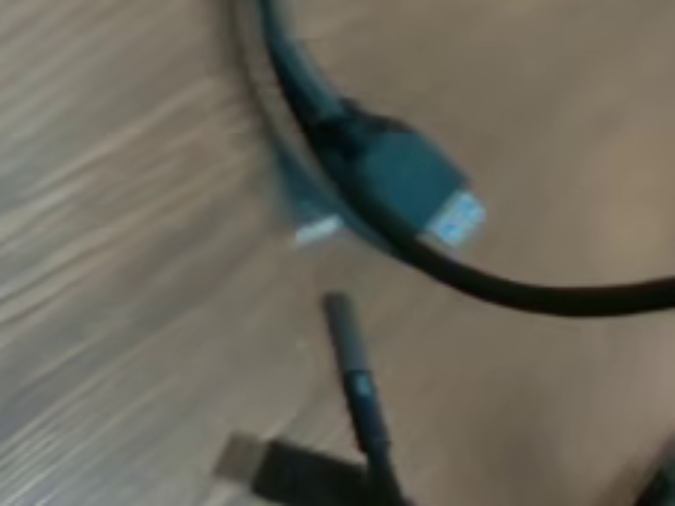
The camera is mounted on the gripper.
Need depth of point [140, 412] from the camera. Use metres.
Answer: The camera is 0.440 metres from point [140, 412].
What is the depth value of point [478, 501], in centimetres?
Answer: The depth is 56.1 centimetres.
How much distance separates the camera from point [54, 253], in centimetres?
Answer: Estimated at 42.4 centimetres.
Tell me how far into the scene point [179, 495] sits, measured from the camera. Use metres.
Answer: Around 0.447 metres.
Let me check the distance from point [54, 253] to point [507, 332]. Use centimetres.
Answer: 28.7 centimetres or so.
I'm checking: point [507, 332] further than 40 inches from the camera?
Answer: no
